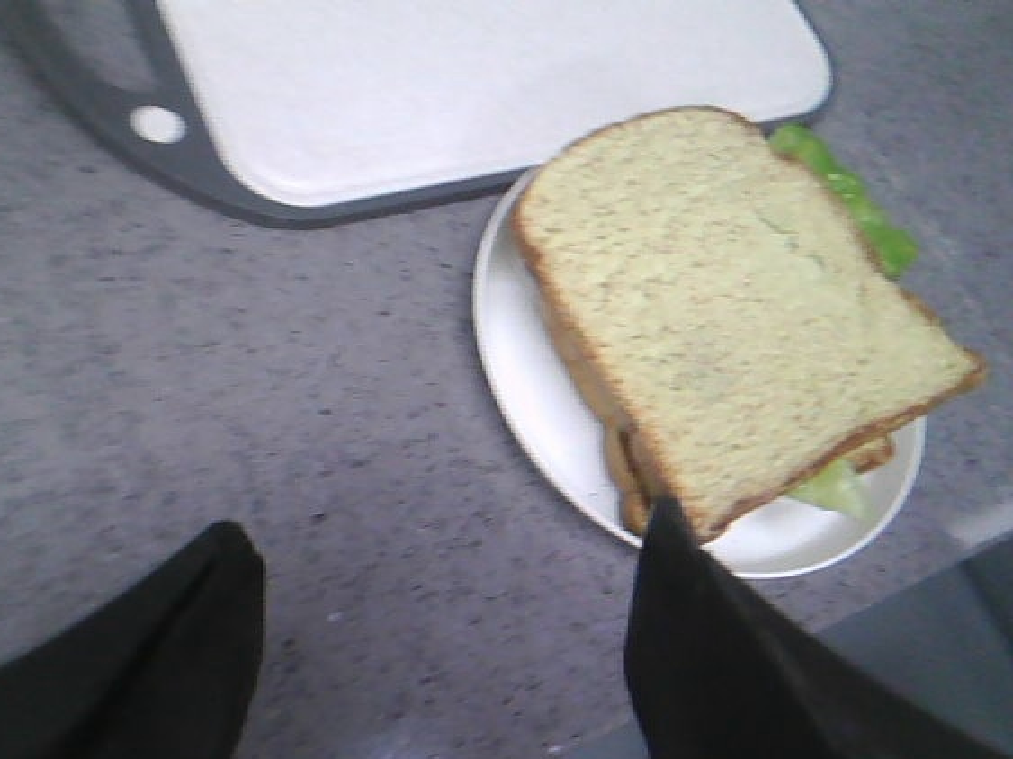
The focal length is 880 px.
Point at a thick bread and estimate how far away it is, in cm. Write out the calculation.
Position in the image: (729, 328)
Opposite edges: (623, 124), (821, 466)
Size in the image = sqrt((821 - 623)^2 + (466 - 124)^2) = 395 px
Physical size ≈ 14.0 cm
Depth = focal length * physical size / size in the image = 880 * 14.0 / 395 = 31.2 cm
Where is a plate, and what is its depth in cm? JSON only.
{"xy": [788, 538], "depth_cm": 33.1}
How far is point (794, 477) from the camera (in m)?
0.278
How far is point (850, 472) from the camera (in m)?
0.309
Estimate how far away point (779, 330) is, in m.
0.293
